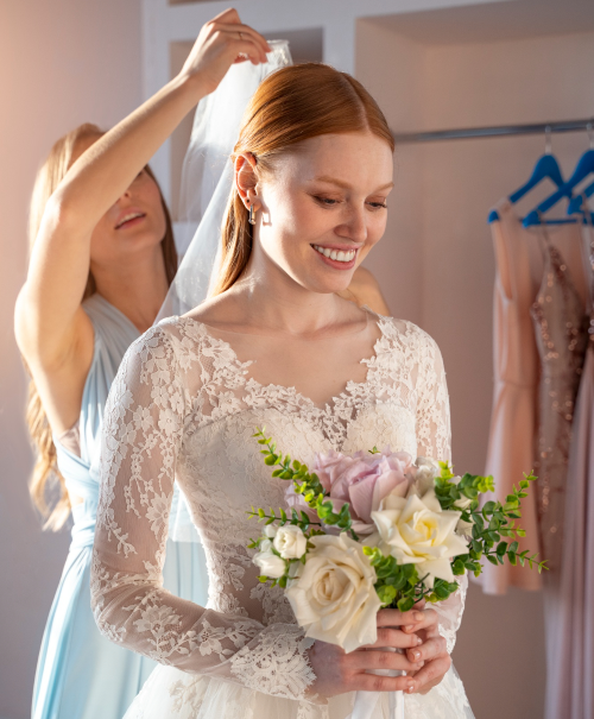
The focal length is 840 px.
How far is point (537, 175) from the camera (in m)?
2.242
